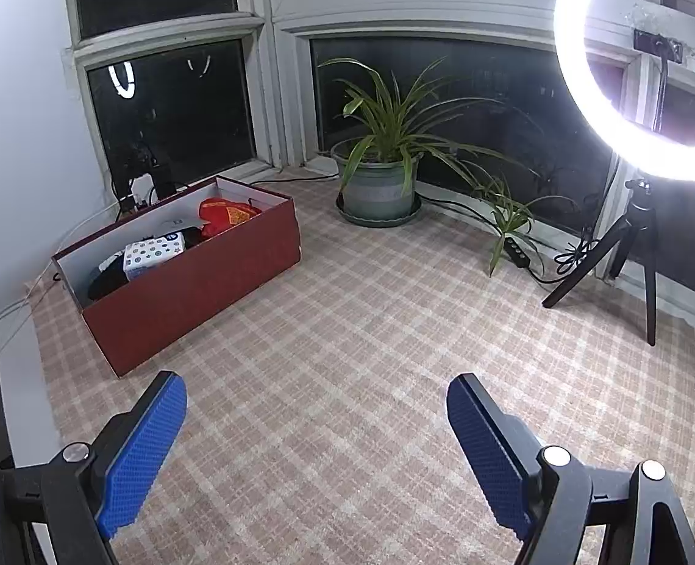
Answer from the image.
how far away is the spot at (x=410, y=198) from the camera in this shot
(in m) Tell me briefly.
Depth: 0.618 metres.
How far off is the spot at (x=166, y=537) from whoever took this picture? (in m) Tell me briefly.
It's about 0.230 metres away.
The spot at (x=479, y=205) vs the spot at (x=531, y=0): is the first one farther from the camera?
yep
